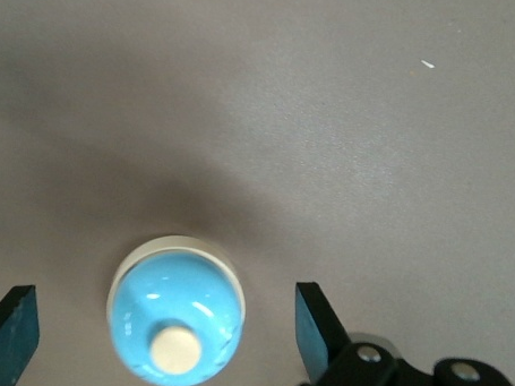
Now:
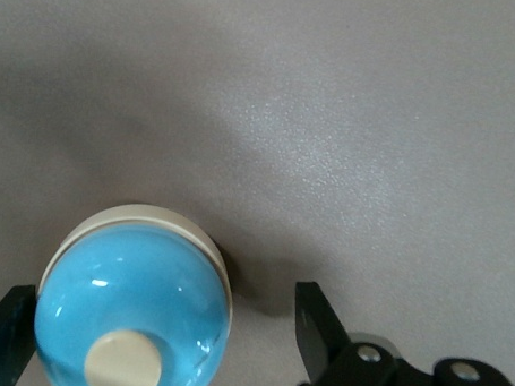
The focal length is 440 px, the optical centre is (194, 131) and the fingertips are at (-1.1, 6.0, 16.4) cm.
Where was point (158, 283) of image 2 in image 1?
[193, 293]
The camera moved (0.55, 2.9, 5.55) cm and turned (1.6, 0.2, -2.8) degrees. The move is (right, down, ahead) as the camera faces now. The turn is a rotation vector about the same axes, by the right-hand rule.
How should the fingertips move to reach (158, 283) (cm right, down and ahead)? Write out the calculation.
In image 1: (193, 293)
Lens distortion: small
With the camera's turn undone = (193, 293) rotated by (-1.6, -0.2, 2.8) degrees = (183, 307)
Shift in x = 183 - 158 = 25 px
Pixels from centre = 183 - 194 = -11 px
Depth = (focal length × move right - pixels from centre × move ahead) / shift = (440 × 0.55 - (-11) × 5.55) / 25 = (242 - (-61.05)) / 25 = 303.05 / 25 = 12.1 cm
Right of the camera = (x - centre x) × depth / focal length = (158 - 194) × 12.1 / 440 = -1.0 cm
Down from the camera = (y - centre y) × depth / focal length = (283 - 131) × 12.1 / 440 = 4.2 cm
Offset = (right, down, depth) - fingertips = (-1.0, 4.2, 12.1) - (-1.1, 6.0, 16.4) = (0.1, -1.8, -4.3) cm
Is that point where the fingertips would close? no
